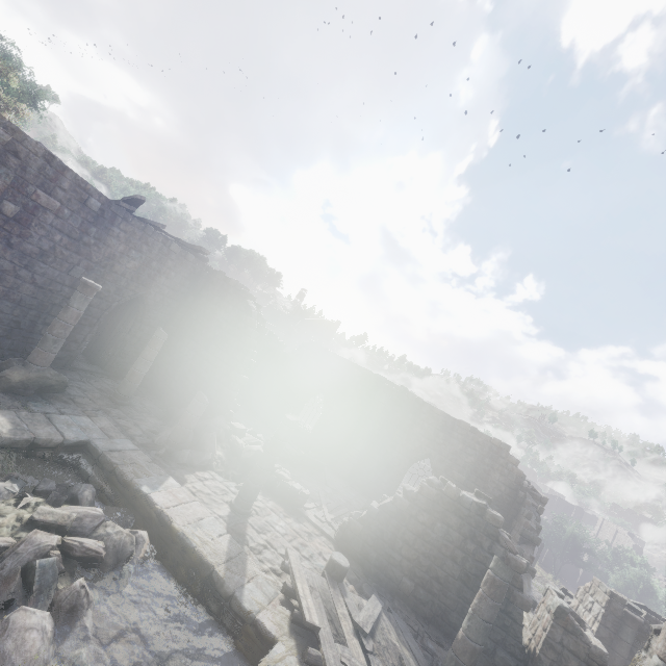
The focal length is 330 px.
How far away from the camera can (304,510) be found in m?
12.9

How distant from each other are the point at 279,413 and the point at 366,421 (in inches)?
261

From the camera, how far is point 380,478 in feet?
69.3

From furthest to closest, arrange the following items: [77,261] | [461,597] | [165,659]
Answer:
[77,261], [461,597], [165,659]

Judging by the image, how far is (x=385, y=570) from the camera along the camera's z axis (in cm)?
1127

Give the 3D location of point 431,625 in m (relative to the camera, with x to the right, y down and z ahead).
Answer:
(3.06, 9.12, 10.37)

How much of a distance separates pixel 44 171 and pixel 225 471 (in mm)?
11778

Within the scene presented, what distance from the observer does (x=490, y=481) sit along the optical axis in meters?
19.3

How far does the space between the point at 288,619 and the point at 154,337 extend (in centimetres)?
1081

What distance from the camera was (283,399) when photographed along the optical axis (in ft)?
80.9

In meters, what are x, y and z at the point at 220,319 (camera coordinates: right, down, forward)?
(-5.63, -0.65, 16.59)

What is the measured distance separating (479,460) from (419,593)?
35.4ft

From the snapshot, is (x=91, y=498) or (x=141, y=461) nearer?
(x=91, y=498)

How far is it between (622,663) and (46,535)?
74.5 ft

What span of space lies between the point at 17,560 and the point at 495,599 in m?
9.63

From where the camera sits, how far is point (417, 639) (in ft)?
30.8

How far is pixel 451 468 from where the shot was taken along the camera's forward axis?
2008 centimetres

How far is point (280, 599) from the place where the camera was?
747cm

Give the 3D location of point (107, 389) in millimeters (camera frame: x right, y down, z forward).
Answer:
(-9445, 2378, 13961)

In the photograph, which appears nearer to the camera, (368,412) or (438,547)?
(438,547)

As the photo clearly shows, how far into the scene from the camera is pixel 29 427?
8.29 m

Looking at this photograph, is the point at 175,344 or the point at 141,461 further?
the point at 175,344

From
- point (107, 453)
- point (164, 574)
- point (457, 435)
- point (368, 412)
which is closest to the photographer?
point (164, 574)
